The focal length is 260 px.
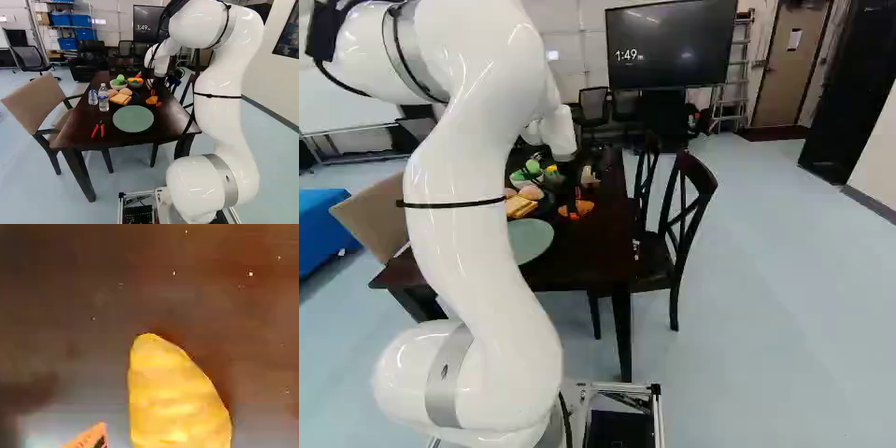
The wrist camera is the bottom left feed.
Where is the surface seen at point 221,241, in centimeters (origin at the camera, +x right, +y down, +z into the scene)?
(4.2, -5.5, 15.5)

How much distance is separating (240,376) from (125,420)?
0.324 ft

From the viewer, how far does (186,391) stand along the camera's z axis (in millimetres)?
151

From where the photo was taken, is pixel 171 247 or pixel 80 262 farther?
pixel 80 262

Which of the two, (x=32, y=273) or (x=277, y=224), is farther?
(x=32, y=273)

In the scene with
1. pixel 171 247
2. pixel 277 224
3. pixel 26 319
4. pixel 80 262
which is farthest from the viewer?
pixel 26 319

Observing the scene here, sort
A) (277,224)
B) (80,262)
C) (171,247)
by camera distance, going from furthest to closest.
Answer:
(80,262) → (171,247) → (277,224)

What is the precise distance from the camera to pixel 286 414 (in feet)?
0.529

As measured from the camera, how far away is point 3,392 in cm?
24.2

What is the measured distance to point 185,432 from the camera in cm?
14.5

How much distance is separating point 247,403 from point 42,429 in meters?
0.178

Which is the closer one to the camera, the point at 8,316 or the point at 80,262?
the point at 80,262

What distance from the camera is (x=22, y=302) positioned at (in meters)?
0.213

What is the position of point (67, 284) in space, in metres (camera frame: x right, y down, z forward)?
(-0.053, -0.033, 0.197)

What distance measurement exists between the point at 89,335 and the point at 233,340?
0.338 feet

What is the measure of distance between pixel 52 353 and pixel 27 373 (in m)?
0.032

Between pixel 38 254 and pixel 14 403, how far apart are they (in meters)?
0.126

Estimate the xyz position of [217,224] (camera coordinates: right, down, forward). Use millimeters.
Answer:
(39, -63, 154)

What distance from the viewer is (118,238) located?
17.7 cm

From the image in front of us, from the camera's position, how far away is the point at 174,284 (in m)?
0.171

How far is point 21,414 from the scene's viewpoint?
24.2 centimetres

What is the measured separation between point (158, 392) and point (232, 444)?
80 millimetres

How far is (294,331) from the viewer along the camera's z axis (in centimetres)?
14.9
